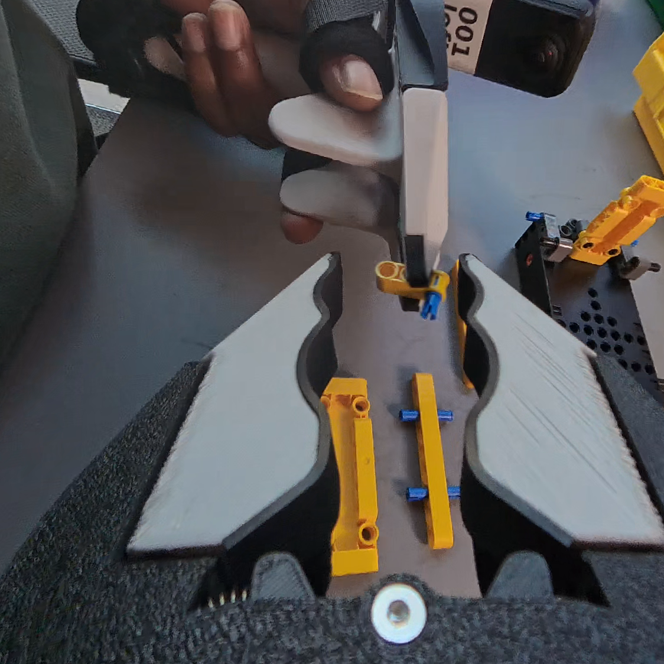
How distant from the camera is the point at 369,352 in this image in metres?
0.220

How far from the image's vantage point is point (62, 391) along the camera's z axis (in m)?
0.191

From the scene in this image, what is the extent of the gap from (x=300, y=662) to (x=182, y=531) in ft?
0.084

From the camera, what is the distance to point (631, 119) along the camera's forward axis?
37.4 centimetres

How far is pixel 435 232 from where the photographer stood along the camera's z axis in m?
0.144

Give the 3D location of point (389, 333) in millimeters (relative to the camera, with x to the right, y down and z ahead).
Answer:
(30, 0, 227)

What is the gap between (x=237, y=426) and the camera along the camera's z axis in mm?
84

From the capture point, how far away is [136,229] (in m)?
0.229

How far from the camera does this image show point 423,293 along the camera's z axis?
0.148 m

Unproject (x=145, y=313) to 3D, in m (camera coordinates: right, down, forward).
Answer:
(-0.073, -0.009, 0.210)

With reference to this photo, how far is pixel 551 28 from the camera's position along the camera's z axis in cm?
20.2

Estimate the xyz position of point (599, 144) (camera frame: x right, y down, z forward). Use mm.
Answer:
(216, -151, 344)

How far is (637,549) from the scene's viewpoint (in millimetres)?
58
